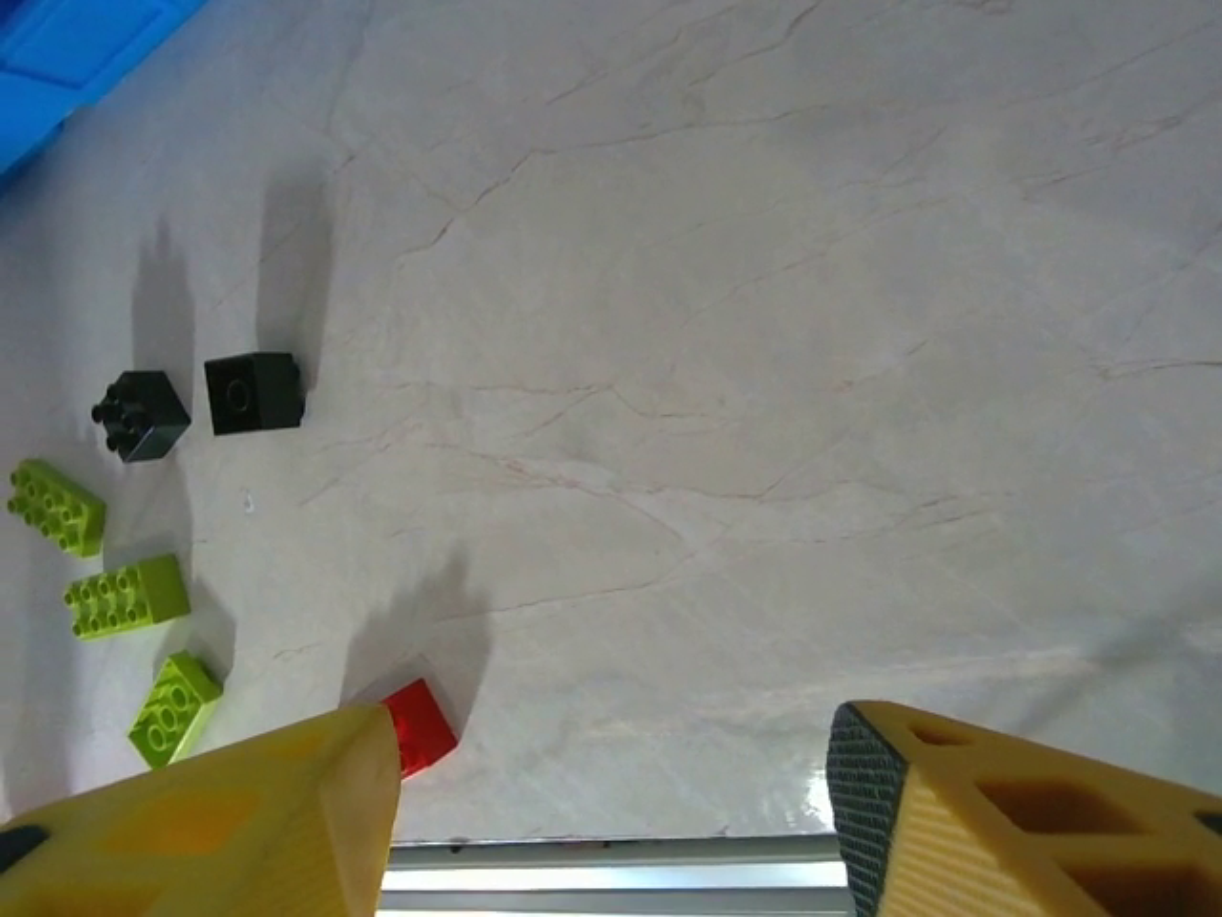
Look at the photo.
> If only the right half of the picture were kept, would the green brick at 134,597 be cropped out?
Yes
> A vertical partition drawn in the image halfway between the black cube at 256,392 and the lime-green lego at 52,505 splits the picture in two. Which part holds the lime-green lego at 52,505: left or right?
Left
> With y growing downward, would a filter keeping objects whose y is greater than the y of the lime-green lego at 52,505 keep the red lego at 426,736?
Yes
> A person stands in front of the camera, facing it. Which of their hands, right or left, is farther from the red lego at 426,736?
Left
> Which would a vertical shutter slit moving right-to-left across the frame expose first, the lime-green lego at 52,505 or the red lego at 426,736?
The red lego
